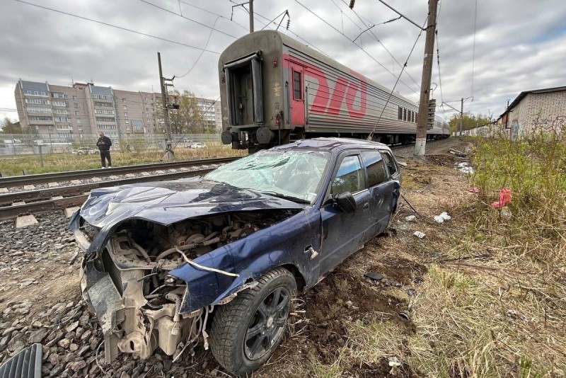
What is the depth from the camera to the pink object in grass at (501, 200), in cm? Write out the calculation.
Edges: (508, 188), (494, 208)
True size across the view ≈ 34.8 cm
Apparent size = √((508 − 494)² + (208 − 188)²) = 24 px
Focal length ≈ 260 px
Distance = focal length × true size / apparent size = 260 × 34.8 / 24 = 377.0 cm
